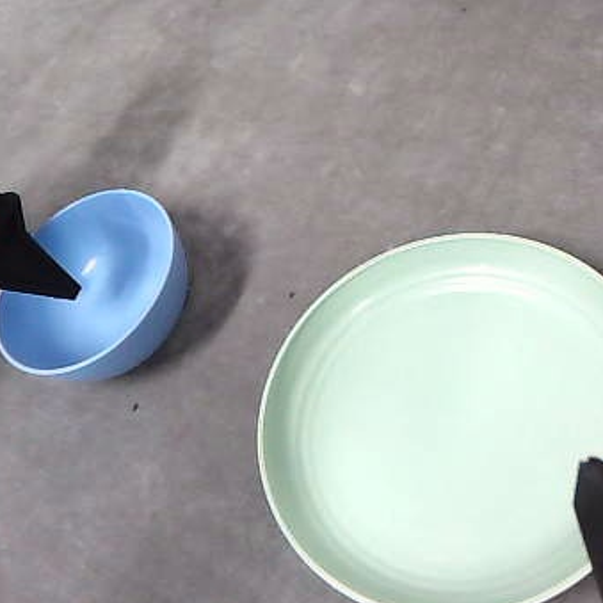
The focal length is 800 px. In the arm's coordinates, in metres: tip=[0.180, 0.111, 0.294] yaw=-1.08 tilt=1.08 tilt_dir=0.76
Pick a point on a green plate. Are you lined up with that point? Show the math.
Green plate: pixel (463, 427)
Where the gripper would land if lowered vertically: below the image
Gap right in the image ≈ -0.029 m
Gap up in the image ≈ 0.139 m
Image right, in the arm's axes = (cos(yaw), sin(yaw)) = (cos(-1.08), sin(-1.08)) = (0.471, -0.882)
Image up, in the arm's axes = (-sin(yaw), cos(yaw)) = (0.882, 0.471)
Move = gap right × image right + gap up × image up = -0.029 × (0.471, -0.882) + 0.139 × (0.882, 0.471) = (0.109, 0.091) m
Target = tip + move = (0.180, 0.111) + (0.109, 0.091) = (0.289, 0.202) m
Length of the move = √(0.109² + 0.091²) = 0.142 m
Lined up (within 0.02 m)? 0.142 ≥ 0.02, so no
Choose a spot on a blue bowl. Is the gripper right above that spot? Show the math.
Blue bowl: pixel (100, 312)
Where the gripper would land if lowered vertically: below the image
Gap right in the image ≈ -0.261 m
Gap up in the image ≈ 0.271 m
Image right, in the arm's axes = (cos(yaw), sin(yaw)) = (cos(-1.08), sin(-1.08)) = (0.471, -0.882)
Image up, in the arm's axes = (-sin(yaw), cos(yaw)) = (0.882, 0.471)
Move = gap right × image right + gap up × image up = -0.261 × (0.471, -0.882) + 0.271 × (0.882, 0.471) = (0.116, 0.358) m
Target = tip + move = (0.180, 0.111) + (0.116, 0.358) = (0.296, 0.469) m
Length of the move = √(0.116² + 0.358²) = 0.376 m
Lined up (within 0.02 m)? 0.376 ≥ 0.02, so no
